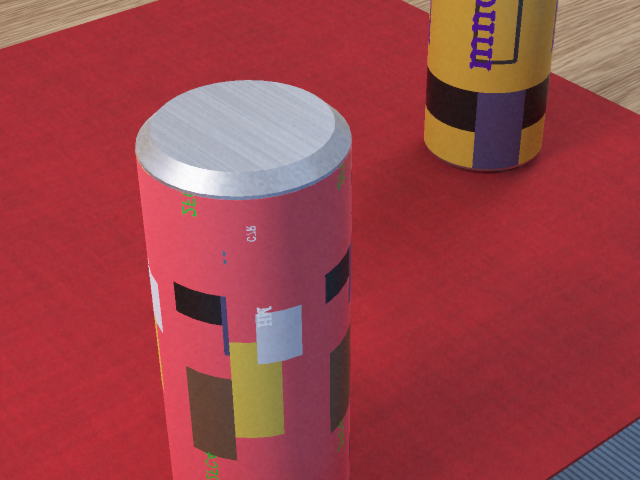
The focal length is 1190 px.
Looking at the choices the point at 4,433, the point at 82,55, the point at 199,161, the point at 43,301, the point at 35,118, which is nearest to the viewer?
the point at 199,161

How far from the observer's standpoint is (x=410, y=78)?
594 mm

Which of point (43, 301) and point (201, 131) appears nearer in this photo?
point (201, 131)

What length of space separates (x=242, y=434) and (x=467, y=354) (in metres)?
0.13

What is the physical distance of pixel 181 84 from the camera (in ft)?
1.94

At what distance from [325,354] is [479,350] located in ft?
0.42

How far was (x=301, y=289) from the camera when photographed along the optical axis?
0.953 ft

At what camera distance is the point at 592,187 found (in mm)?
511

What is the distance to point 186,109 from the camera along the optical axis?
0.969 feet

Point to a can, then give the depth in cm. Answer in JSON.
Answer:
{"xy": [251, 279], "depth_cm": 28.4}

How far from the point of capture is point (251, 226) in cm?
27.5

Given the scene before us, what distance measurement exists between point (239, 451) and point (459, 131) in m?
0.23

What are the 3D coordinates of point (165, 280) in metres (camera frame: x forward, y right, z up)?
(0.295, -0.038, -0.010)

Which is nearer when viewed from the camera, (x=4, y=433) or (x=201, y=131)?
(x=201, y=131)

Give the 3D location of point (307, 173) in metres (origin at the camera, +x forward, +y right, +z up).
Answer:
(0.275, -0.003, 0.015)

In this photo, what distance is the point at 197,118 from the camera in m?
0.29

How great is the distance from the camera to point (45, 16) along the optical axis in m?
0.66
